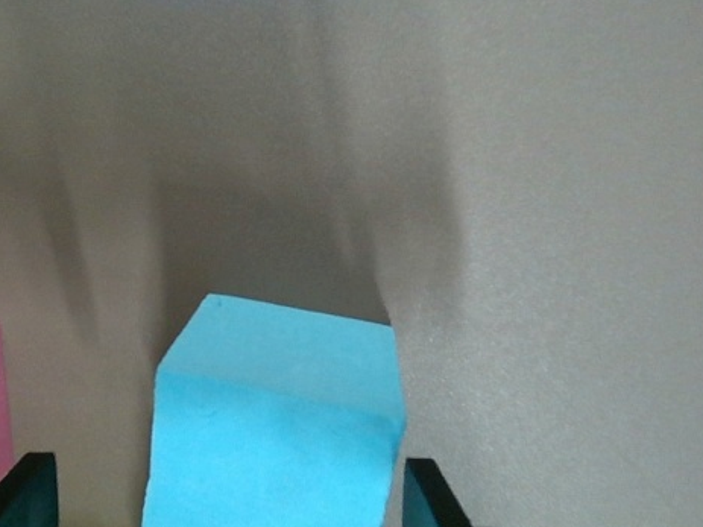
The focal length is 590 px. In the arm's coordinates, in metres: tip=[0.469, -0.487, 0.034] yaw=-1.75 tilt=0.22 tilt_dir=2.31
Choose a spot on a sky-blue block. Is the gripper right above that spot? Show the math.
Sky-blue block: pixel (274, 462)
Going straight down, the gripper lands at: (232, 487)
Gap right in the image ≈ 0.014 m
Gap up in the image ≈ 0.022 m
Image right, in the arm's axes = (cos(yaw), sin(yaw)) = (cos(-1.75), sin(-1.75)) = (-0.178, -0.984)
Image up, in the arm's axes = (-sin(yaw), cos(yaw)) = (0.984, -0.178)
Move = gap right × image right + gap up × image up = 0.014 × (-0.178, -0.984) + 0.022 × (0.984, -0.178) = (0.019, -0.018) m
Goal = tip + move = (0.469, -0.487) + (0.019, -0.018) = (0.488, -0.505) m
Length of the move = √(0.019² + (-0.018)²) = 0.026 m
Lined up (within 0.02 m)? 0.026 ≥ 0.02, so no
